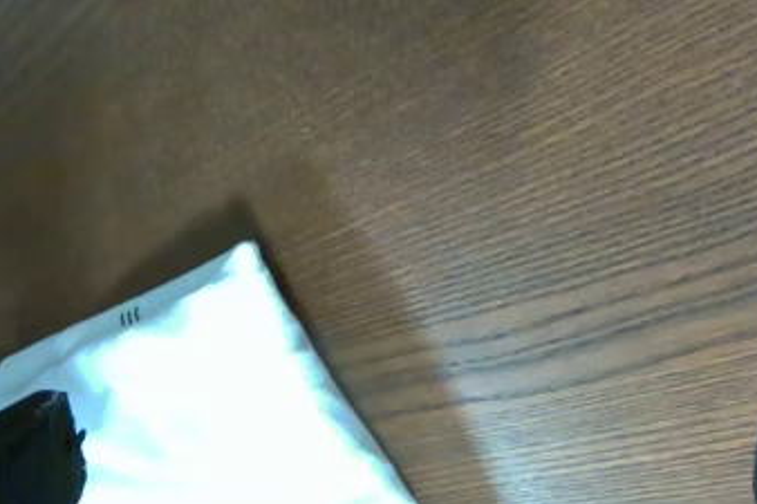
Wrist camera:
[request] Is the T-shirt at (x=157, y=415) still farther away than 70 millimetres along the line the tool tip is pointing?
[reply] Yes.
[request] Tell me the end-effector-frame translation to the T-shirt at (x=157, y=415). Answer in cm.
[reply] 10.3 to the left; 13.5 down; 14.4 forward
